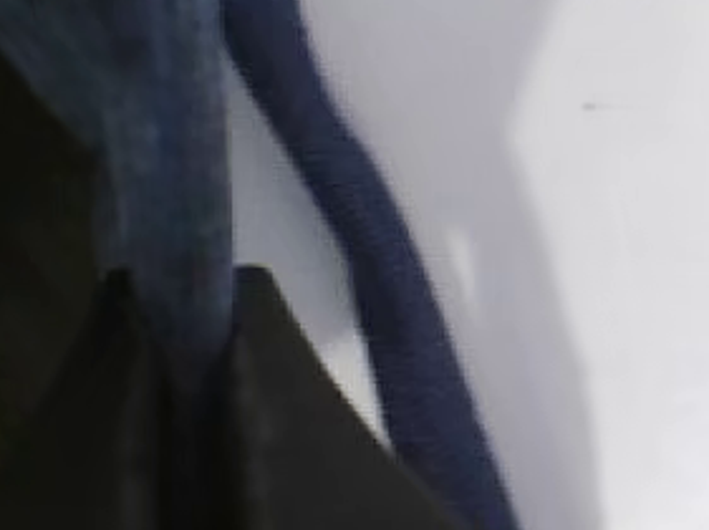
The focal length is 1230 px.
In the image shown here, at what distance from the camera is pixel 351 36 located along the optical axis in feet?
0.587

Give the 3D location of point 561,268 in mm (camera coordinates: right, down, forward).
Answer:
(28, 0, 175)

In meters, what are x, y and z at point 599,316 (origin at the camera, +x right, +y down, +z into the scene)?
(0.032, 0.006, 0.175)

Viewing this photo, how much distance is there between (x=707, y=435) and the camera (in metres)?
0.174

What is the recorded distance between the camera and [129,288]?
11.4 cm

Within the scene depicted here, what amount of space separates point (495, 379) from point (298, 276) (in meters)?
0.032

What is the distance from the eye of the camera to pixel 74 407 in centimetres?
9.3

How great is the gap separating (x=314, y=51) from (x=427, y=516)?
0.108 meters

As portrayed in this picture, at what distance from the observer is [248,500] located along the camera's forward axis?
8.5 cm

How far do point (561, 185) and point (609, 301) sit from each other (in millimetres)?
17

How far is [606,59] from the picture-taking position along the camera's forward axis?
0.162m

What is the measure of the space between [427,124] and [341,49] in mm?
17

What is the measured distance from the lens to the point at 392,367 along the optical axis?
0.188m

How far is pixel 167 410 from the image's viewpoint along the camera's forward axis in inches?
3.96

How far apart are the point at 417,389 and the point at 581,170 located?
4.1 centimetres

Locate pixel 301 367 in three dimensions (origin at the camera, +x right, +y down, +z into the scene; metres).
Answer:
(-0.004, 0.008, 0.101)

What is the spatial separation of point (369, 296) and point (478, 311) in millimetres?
16

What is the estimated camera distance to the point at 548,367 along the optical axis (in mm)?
182
